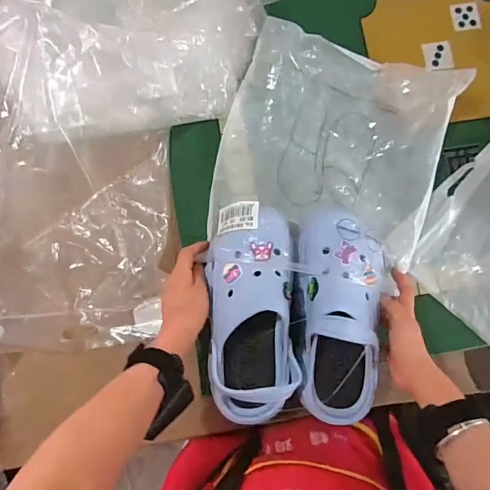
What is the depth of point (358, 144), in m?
0.50
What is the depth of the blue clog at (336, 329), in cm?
49.3
